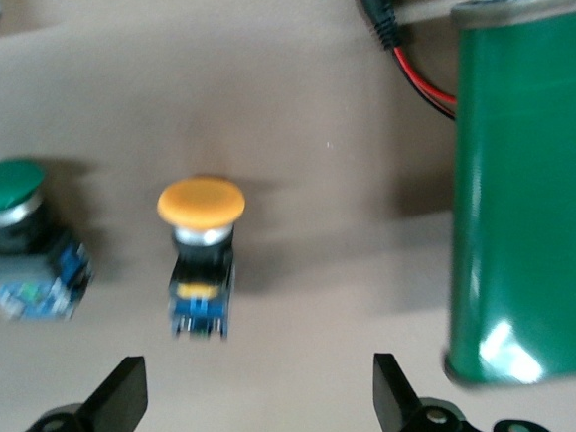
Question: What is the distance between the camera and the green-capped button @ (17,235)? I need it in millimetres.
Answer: 174 mm

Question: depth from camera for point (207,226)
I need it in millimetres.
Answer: 169 mm

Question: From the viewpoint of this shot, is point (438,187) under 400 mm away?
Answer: yes

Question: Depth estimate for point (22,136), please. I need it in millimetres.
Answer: 180 mm

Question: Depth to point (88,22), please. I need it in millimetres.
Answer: 155 mm

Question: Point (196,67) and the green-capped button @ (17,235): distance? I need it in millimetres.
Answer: 112 mm

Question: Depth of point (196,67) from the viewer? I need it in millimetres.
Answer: 166 mm

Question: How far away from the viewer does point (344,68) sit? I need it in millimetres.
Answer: 168 mm

